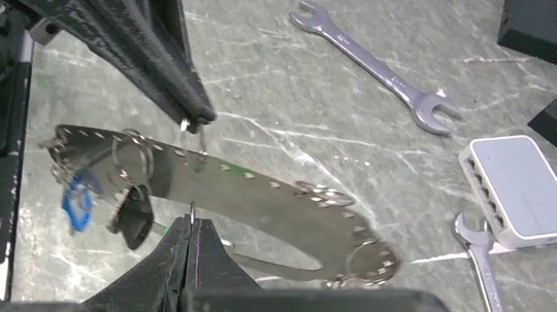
* **grip width for the white multi-port box @ (530, 212) (cm):** 7.6
* **depth reading for the white multi-port box @ (530, 212) (cm):** 38.9
